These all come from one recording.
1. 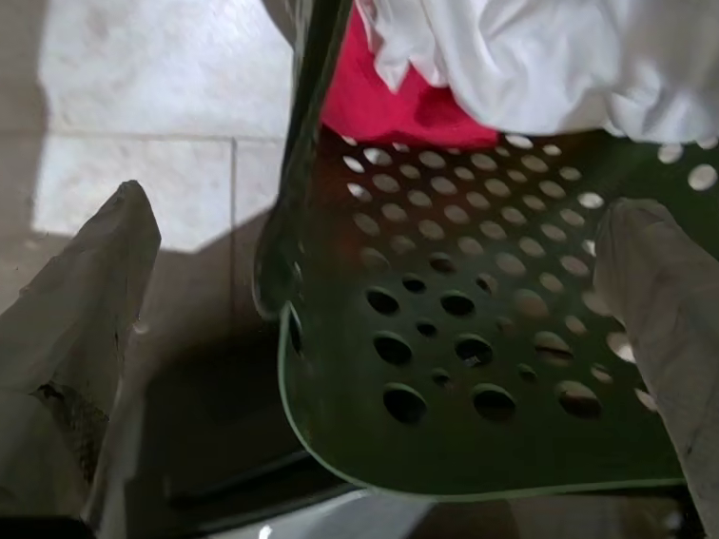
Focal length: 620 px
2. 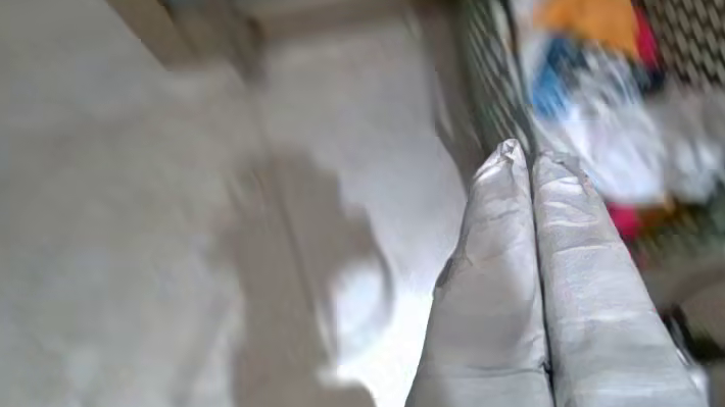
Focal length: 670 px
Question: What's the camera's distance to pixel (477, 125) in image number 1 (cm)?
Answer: Depth: 37.9 centimeters.

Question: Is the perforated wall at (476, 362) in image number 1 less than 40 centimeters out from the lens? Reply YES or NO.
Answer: YES

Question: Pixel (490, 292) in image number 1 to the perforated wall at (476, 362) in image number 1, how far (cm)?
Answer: Estimated: 5.1 centimeters.

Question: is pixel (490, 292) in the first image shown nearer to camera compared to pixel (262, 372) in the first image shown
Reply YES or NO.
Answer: YES

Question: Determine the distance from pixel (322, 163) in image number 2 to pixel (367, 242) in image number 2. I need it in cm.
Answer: ~11.0 centimeters

